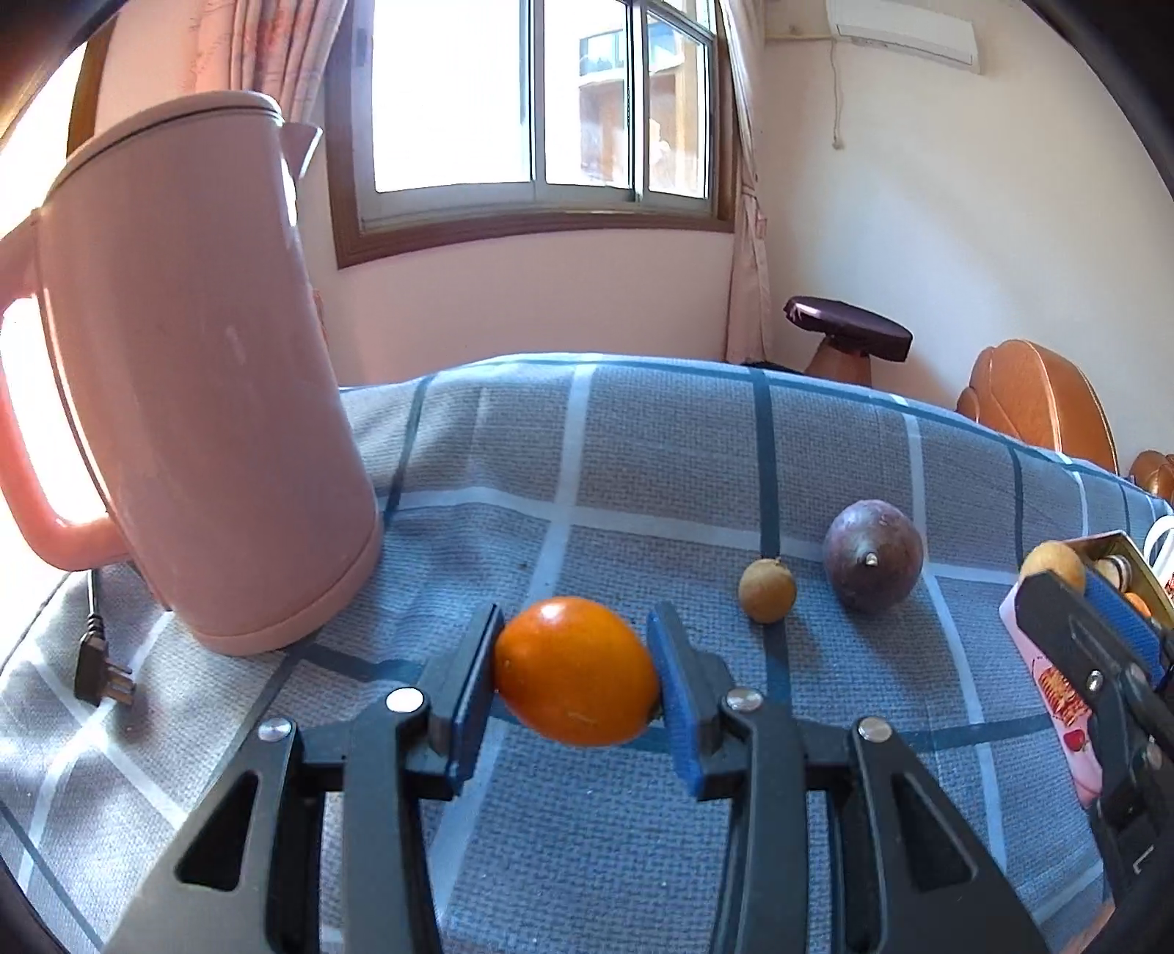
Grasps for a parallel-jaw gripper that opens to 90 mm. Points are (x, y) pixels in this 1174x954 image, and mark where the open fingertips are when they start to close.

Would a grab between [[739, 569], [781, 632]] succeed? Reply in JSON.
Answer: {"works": true}

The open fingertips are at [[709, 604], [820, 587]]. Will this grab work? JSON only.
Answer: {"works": false, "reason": "blocked"}

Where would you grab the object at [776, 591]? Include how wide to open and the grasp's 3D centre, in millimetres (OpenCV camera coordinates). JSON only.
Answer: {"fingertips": [[724, 569], [806, 630]], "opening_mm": 49, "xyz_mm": [85, 43, 185]}

